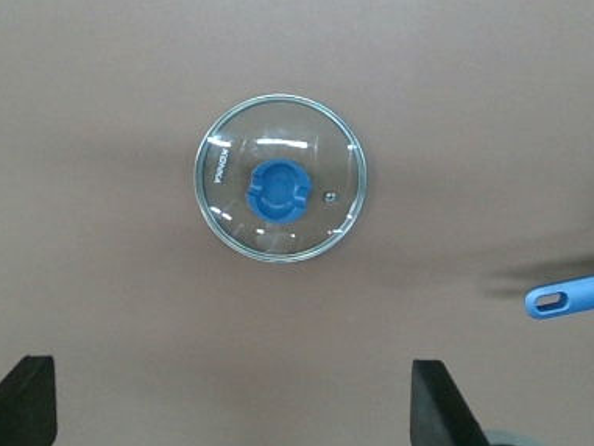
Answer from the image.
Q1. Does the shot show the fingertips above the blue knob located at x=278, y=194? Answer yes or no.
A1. No.

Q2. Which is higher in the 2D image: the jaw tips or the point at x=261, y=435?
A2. The jaw tips.

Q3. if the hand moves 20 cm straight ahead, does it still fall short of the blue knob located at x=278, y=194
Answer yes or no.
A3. Yes.

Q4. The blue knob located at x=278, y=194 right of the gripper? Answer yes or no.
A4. Yes.

